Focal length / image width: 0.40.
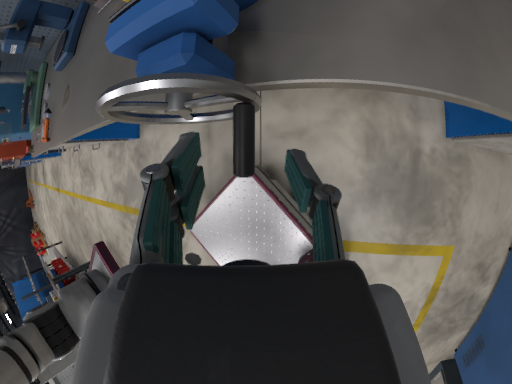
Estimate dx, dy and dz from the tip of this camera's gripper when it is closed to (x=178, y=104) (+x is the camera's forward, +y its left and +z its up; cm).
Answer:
(3.5, 6.3, 6.7)

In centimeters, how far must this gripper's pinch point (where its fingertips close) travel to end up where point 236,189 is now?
84.2

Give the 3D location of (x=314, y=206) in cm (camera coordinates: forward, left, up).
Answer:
(10.3, -3.0, -0.8)

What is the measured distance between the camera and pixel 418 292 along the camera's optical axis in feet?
3.012

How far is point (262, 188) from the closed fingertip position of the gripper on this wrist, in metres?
0.791

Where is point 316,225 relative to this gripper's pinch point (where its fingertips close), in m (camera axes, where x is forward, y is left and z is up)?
(-0.040, -0.036, -0.029)

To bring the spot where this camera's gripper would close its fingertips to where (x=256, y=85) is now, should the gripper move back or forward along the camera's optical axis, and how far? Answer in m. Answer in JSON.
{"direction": "forward", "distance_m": 0.103}

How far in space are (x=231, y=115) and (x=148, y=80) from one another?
0.136 m

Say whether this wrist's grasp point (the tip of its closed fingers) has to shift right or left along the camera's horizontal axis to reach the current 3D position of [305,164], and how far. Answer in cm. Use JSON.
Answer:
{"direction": "right", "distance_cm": 3.8}

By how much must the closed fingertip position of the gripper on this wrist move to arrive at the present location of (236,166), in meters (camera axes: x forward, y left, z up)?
(0.027, 0.007, 0.007)

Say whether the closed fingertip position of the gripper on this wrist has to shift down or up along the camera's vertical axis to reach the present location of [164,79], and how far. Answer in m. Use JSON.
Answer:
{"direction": "up", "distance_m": 0.055}

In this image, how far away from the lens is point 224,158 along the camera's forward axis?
4.039ft

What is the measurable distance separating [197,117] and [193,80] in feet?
0.474

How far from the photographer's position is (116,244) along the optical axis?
195.3 centimetres

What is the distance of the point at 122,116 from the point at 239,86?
14.1 cm

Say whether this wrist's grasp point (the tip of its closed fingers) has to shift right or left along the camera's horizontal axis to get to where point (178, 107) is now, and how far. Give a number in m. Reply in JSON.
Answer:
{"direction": "left", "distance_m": 0.063}

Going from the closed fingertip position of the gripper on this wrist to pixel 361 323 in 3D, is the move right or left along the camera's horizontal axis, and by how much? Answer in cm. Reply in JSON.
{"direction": "right", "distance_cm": 1.9}

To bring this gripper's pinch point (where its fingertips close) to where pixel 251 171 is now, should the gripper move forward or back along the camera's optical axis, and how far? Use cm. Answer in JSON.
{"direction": "forward", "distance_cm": 2.9}

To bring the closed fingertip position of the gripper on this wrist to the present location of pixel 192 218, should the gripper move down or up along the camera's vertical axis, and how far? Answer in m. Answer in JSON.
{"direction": "down", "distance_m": 0.029}

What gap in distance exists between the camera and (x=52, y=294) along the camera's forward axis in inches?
61.38
